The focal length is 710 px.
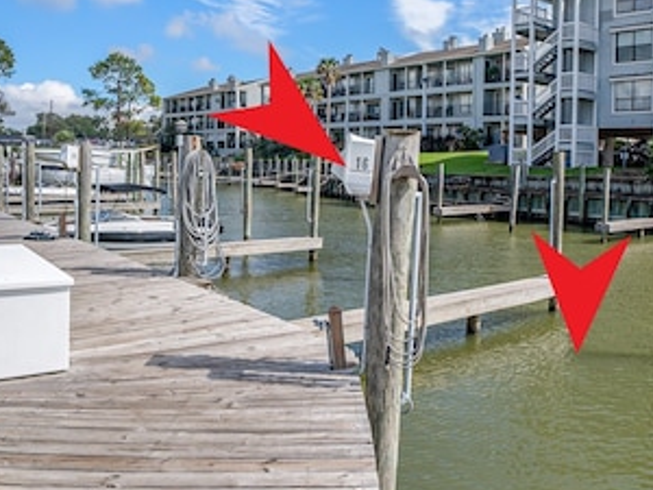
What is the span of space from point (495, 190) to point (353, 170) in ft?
107

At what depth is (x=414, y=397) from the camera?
32.8 ft

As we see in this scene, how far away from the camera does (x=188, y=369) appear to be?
19.6ft

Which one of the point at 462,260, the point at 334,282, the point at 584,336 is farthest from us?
the point at 462,260

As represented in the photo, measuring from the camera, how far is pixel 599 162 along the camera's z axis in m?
43.2

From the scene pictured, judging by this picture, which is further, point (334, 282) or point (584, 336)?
point (334, 282)

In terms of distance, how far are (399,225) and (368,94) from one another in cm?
6513

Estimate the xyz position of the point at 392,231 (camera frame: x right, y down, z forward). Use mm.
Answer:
(521, -109, 5460)

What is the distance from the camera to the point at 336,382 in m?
5.71

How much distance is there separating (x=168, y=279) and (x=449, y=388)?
432 cm

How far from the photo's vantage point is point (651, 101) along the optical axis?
40.0 m

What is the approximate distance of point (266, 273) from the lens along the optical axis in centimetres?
2053

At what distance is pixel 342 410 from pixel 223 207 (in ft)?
136

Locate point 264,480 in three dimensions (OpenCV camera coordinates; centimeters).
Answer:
(-33, 127, 401)

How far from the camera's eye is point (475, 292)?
1259 centimetres

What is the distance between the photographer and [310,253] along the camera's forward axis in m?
21.7

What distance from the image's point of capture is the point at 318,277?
65.0ft

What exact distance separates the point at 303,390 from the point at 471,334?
8179mm

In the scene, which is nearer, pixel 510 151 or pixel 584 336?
pixel 584 336

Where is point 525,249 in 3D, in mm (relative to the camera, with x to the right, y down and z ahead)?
(7322, 125, 25731)

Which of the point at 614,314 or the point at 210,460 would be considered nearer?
the point at 210,460

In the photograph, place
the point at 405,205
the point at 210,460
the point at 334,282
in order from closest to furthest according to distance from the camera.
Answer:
the point at 210,460
the point at 405,205
the point at 334,282

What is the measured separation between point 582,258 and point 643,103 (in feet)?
68.9
